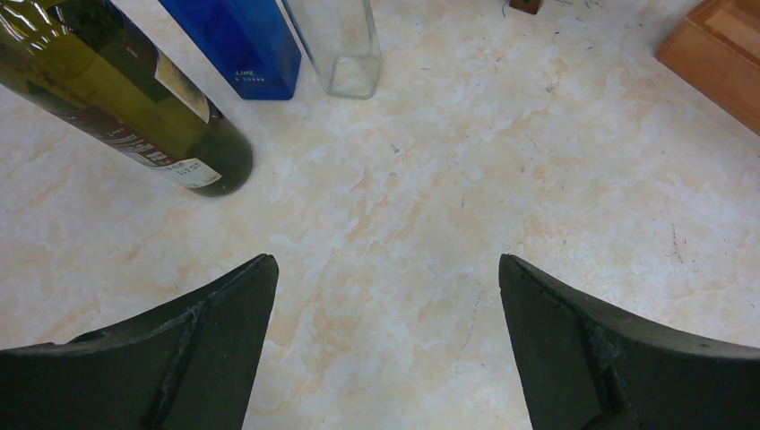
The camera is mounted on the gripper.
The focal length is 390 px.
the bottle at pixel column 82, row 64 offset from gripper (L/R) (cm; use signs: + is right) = -16.6
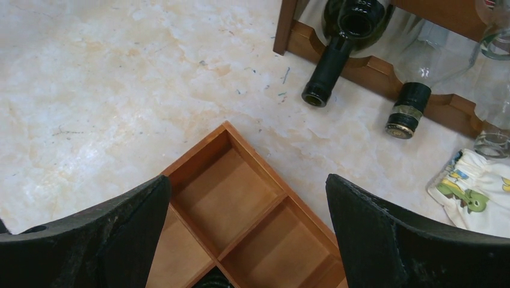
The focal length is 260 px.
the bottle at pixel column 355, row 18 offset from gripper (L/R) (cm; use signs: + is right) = 7.1
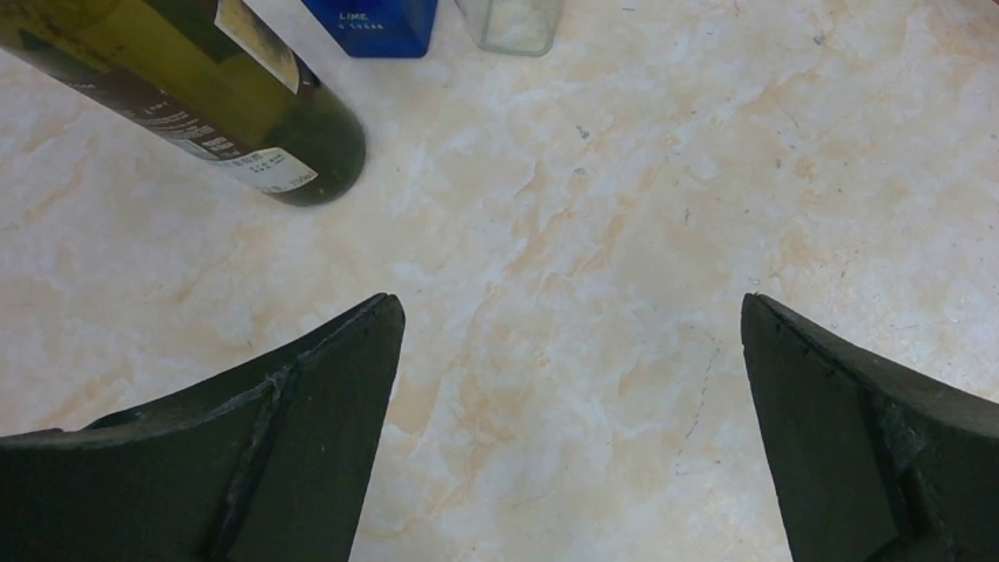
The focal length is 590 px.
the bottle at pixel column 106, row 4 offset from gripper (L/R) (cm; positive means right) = -16.6
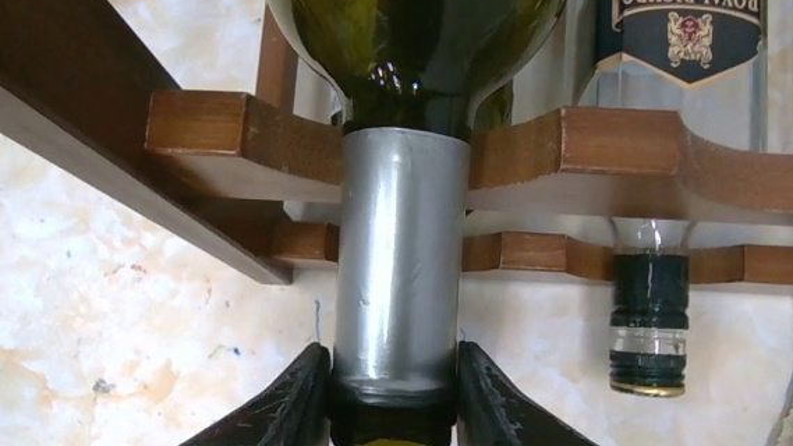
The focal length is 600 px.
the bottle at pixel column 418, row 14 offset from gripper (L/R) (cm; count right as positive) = 0.5
